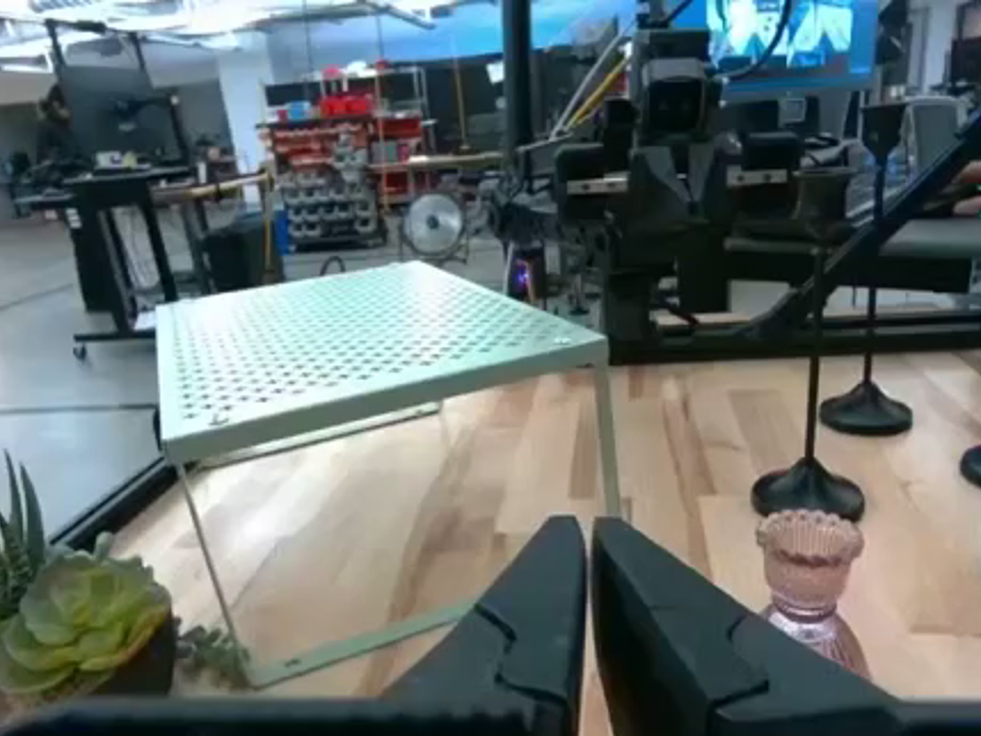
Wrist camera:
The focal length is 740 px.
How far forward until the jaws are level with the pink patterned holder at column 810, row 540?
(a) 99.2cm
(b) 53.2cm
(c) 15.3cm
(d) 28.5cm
(c) 15.3cm
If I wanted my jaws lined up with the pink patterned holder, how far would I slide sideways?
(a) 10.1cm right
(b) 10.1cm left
(a) 10.1cm right
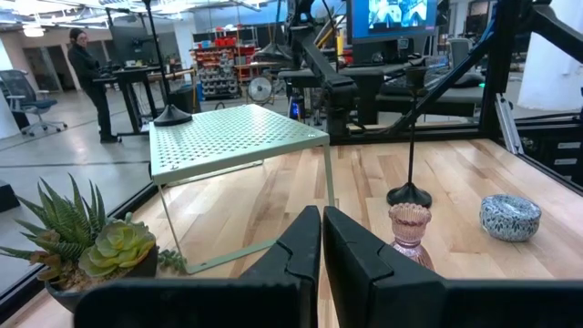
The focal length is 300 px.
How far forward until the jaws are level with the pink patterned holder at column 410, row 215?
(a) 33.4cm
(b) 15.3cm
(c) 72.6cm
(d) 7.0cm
(b) 15.3cm
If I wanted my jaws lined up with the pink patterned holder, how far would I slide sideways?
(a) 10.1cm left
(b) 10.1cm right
(b) 10.1cm right
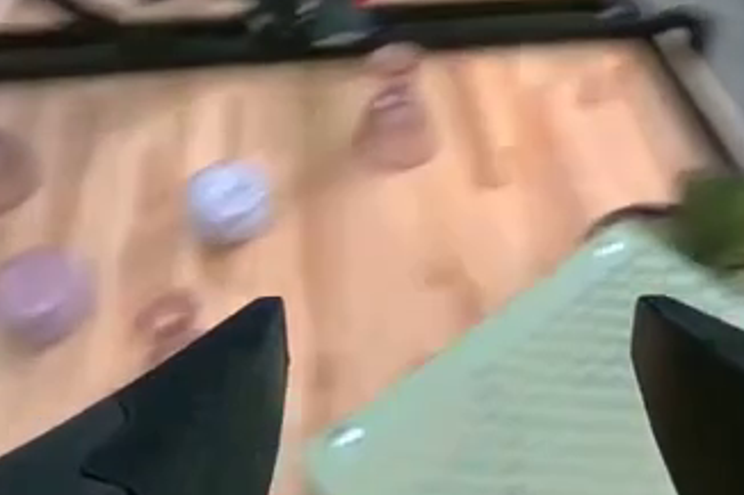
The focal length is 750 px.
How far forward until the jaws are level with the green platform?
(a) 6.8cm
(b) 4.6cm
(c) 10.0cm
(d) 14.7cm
(d) 14.7cm
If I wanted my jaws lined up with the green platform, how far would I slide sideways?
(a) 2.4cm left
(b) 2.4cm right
(b) 2.4cm right
